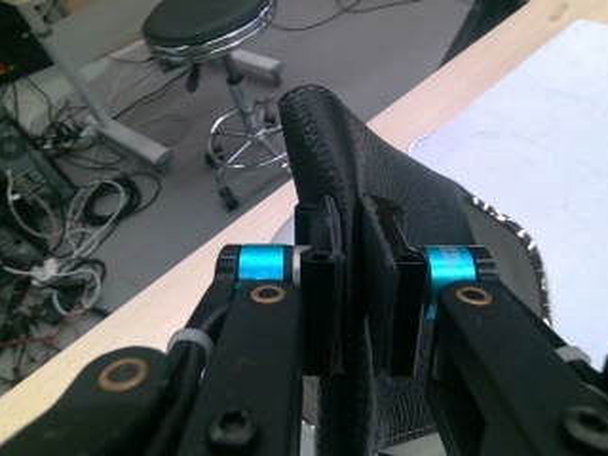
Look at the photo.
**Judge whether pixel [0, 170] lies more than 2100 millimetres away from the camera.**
No.

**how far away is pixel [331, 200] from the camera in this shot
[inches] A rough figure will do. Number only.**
5

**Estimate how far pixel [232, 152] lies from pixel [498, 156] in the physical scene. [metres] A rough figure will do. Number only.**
1.12

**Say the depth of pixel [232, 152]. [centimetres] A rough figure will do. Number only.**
136

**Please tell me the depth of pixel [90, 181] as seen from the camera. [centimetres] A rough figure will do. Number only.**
148

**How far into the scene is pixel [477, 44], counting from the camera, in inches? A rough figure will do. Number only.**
18

